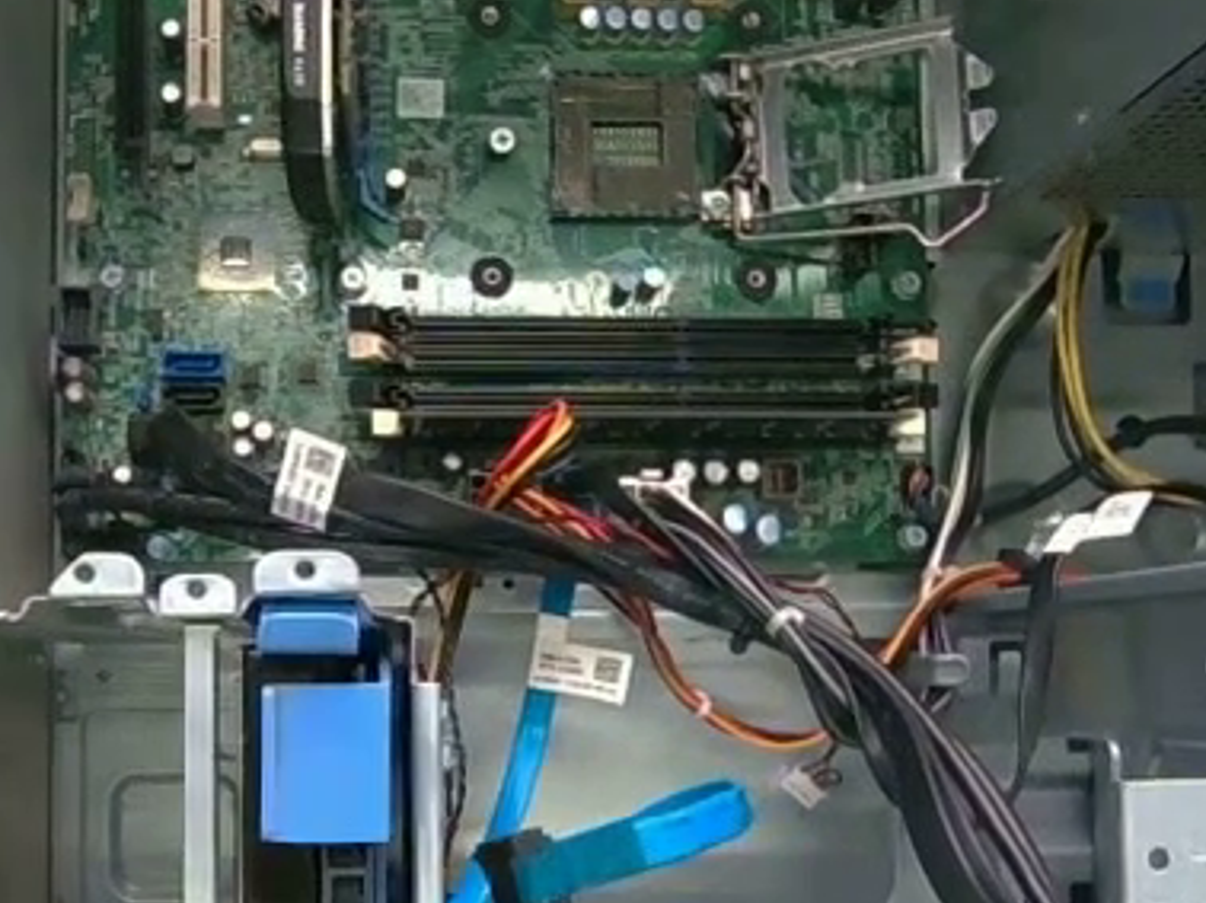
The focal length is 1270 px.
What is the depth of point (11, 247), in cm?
30.4
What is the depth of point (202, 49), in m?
0.340
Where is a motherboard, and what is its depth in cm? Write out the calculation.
Pixel: (457, 135)
Edges: (65, 192), (958, 209)
Apparent span = √((958 - 65)² + (209 - 192)²) = 893 px
Actual span ≈ 24.2 cm
Distance = focal length · actual span / apparent span = 1270 · 24.2 / 893 = 34.4 cm
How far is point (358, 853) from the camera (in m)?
0.213
